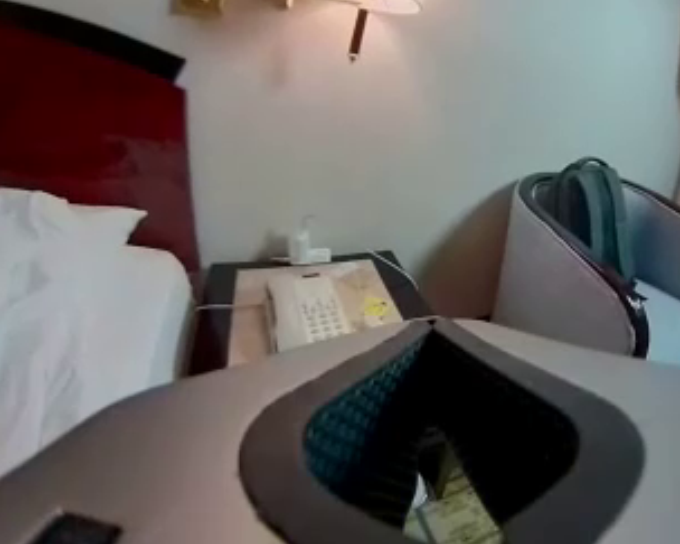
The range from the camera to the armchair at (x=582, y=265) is sixty-seven centimetres.
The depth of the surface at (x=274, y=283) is seventy-six centimetres.
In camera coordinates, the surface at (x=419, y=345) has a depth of eleven centimetres.
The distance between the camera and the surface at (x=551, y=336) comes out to eighty-three centimetres.
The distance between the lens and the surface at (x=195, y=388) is nine centimetres.
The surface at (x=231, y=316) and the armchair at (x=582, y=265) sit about seventy-nine centimetres from each other.
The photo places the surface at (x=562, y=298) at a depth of seventy-six centimetres.
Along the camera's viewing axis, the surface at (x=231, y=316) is seventy-nine centimetres out.
